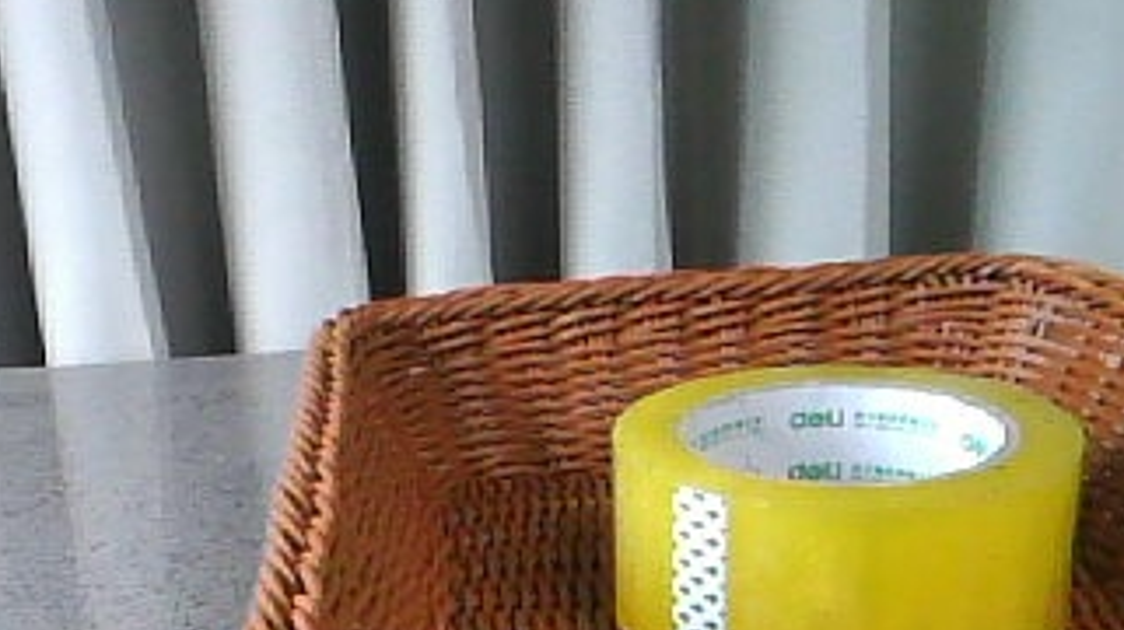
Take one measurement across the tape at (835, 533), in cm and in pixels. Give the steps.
Actual size ≈ 10.7 cm
Edges: (618, 535), (1069, 535)
Apparent size = 1069 − 618 = 451 px
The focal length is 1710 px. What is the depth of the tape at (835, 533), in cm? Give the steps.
Depth = focal length × actual size ÷ apparent size = 1710 × 10.7 ÷ 451 = 40.6 cm
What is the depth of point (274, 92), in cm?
73.6
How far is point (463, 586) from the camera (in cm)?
48.8
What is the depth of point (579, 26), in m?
0.733
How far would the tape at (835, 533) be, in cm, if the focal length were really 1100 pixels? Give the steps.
Depth = focal length × actual size ÷ apparent size = 1100 × 10.7 ÷ 451 = 26.1 cm
